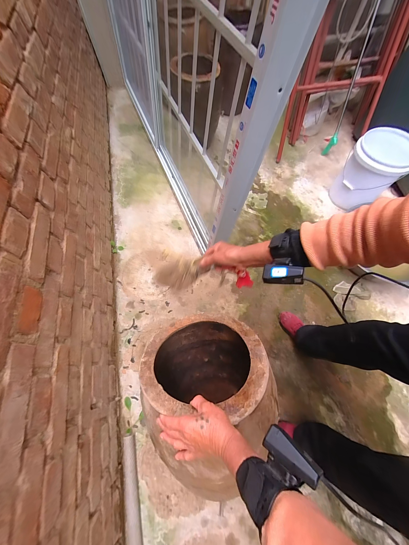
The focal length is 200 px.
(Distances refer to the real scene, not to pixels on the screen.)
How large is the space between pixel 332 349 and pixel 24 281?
898mm

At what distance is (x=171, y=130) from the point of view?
1289 mm

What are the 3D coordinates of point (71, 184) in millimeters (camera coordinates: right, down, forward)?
(-492, -326, 731)

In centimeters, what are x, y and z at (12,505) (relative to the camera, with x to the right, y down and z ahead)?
(-32.4, 39.2, 33.3)

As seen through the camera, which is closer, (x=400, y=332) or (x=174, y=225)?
(x=400, y=332)

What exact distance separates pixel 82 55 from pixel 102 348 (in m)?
1.512

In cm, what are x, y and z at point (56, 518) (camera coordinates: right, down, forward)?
(-31.2, 51.7, 41.6)

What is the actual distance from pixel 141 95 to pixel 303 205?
1326 millimetres

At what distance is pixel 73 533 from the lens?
1.457 ft

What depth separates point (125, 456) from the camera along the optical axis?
28.37 inches

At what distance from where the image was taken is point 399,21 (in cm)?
139.4

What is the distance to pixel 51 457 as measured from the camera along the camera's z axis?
1.408ft

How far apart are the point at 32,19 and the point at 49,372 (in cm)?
109.2

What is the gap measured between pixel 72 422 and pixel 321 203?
159.6cm

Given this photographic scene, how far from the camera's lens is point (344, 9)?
164.8 cm

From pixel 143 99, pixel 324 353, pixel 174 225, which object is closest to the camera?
pixel 324 353

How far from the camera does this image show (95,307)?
0.737m

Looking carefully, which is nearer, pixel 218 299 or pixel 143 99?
pixel 218 299

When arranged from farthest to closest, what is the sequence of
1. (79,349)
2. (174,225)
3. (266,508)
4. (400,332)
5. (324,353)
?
(174,225)
(324,353)
(79,349)
(400,332)
(266,508)

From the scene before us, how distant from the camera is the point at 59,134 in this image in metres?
0.700

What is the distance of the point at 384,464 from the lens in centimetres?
46.9

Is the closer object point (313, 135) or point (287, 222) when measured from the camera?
point (287, 222)

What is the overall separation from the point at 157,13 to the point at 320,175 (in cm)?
122.7
